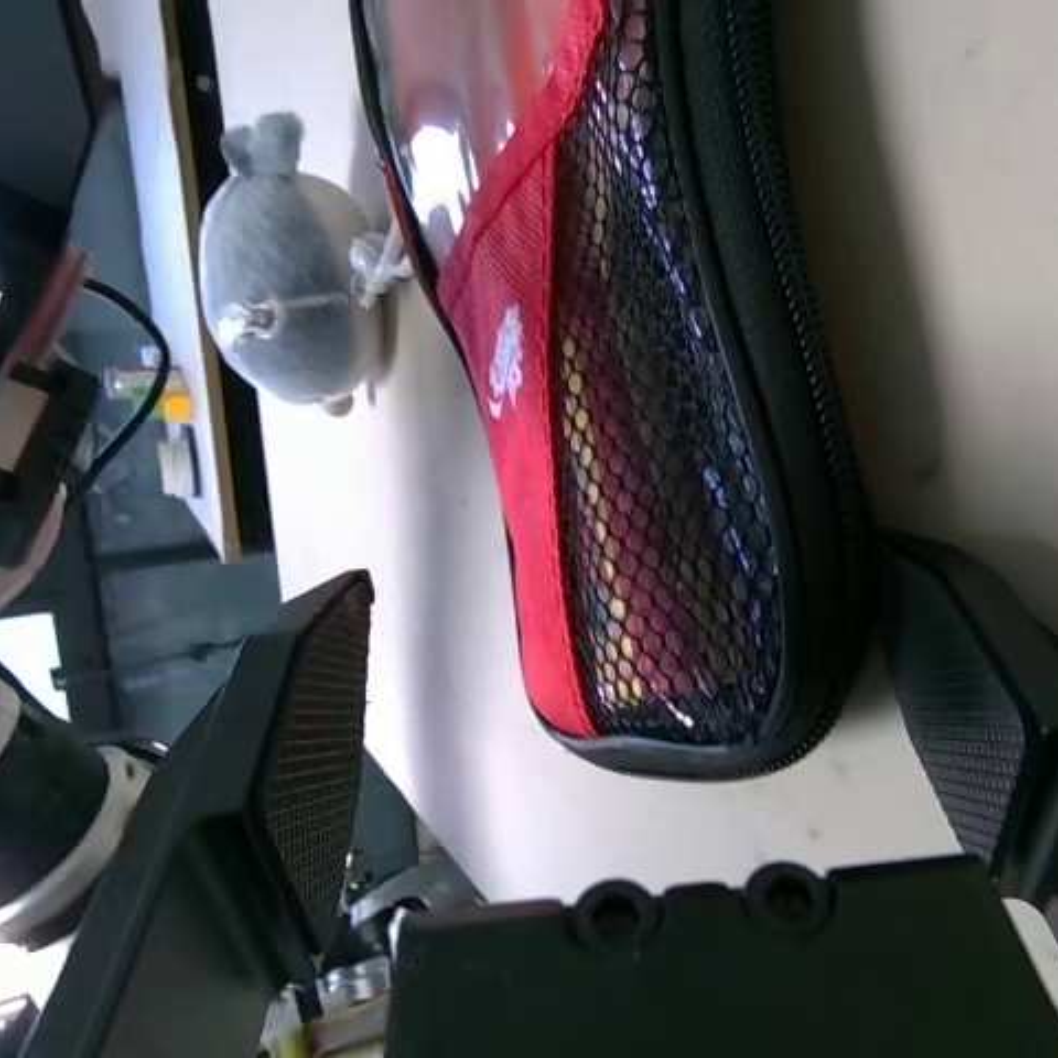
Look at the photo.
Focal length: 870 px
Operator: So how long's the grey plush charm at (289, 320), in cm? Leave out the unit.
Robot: 11
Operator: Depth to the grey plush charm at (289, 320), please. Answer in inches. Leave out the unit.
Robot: 13
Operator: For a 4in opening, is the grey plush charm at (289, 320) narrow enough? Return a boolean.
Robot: True
